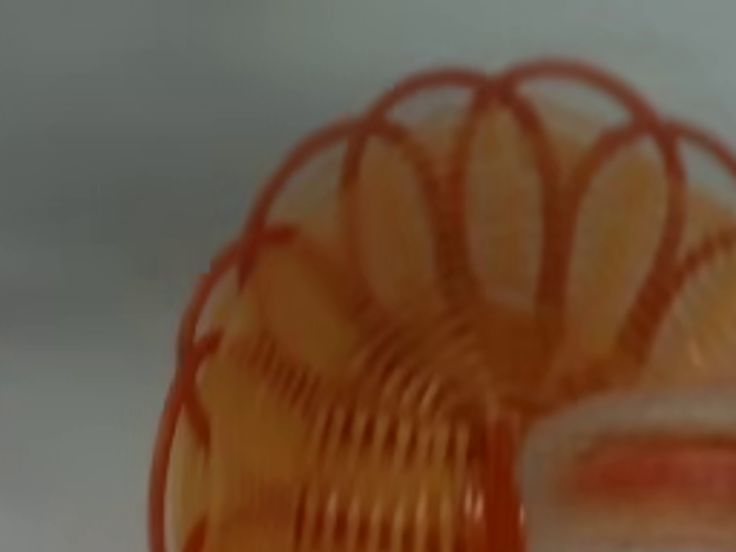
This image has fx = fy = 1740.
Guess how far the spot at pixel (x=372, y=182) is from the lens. Relative to the camera, the spot at pixel (x=372, y=182) sits at a depth of 325 millimeters.
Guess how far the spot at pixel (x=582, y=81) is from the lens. Relative to the camera, the spot at pixel (x=582, y=81) sits at a depth of 366 millimeters.
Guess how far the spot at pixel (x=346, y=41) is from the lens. Relative to the camera, the spot at pixel (x=346, y=41) sits at a depth of 370 millimeters.
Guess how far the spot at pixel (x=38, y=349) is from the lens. Relative to the camera, the spot at pixel (x=38, y=349) sits at a depth of 330 millimeters.
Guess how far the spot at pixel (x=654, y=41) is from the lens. Relative to the camera, the spot at pixel (x=654, y=41) sits at a depth of 383 millimeters.
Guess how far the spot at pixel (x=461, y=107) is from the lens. Relative to the camera, the spot at pixel (x=461, y=107) sits at a depth of 336 millimeters.
